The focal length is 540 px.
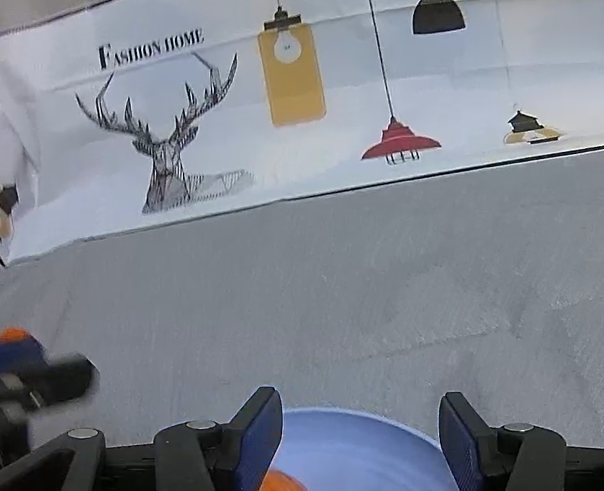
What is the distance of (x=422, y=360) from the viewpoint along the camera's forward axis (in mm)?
320

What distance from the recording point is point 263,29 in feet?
1.882

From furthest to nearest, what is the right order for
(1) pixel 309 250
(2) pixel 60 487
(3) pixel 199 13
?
1. (3) pixel 199 13
2. (1) pixel 309 250
3. (2) pixel 60 487

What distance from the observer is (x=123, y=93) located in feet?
1.972

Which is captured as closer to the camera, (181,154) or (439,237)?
(439,237)

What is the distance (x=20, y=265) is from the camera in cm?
54.4

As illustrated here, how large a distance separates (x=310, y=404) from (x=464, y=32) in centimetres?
44.2

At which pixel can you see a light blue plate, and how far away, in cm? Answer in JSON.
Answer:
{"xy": [367, 441], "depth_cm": 26.3}

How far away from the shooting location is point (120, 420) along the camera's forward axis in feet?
1.099

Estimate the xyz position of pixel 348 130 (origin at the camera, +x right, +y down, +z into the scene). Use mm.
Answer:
(49, -126, 577)

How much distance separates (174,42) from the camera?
58.7 centimetres

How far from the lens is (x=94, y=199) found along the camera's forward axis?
1.986 ft

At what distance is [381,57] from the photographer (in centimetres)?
56.8

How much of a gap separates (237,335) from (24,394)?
22.1 cm

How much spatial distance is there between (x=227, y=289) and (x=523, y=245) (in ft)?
0.765

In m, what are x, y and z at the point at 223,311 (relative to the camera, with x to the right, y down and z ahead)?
(-0.060, 0.049, 0.405)

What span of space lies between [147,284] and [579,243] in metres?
0.358
